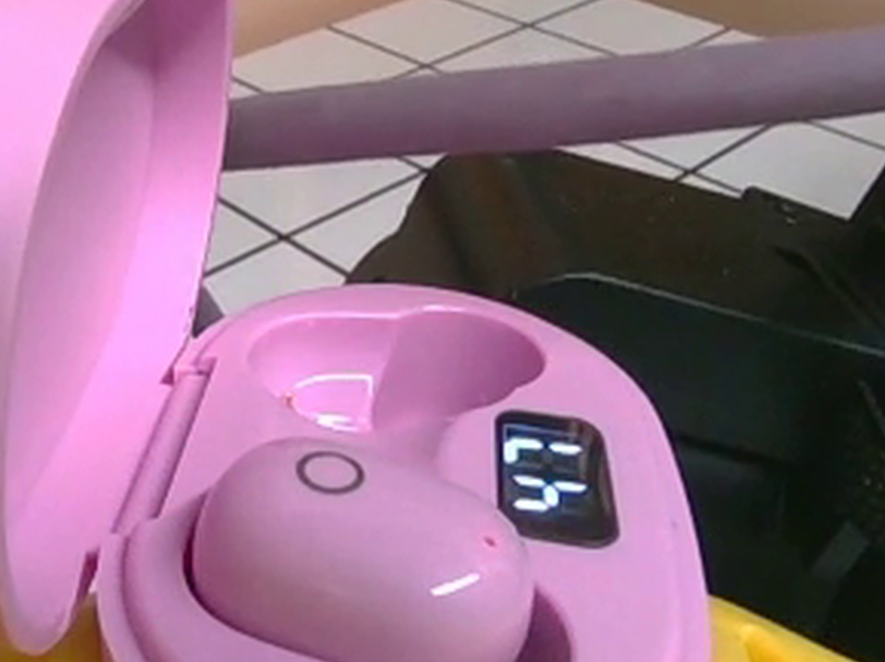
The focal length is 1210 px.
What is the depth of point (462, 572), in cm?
7.0
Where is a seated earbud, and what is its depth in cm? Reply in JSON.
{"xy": [352, 572], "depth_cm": 6.9}
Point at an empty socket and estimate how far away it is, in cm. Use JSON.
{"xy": [370, 367], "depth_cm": 10.8}
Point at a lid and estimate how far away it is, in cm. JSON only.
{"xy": [19, 288], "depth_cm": 5.4}
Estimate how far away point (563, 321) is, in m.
0.132
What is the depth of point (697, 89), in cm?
8.8
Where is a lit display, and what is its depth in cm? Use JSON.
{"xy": [547, 483], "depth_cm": 8.6}
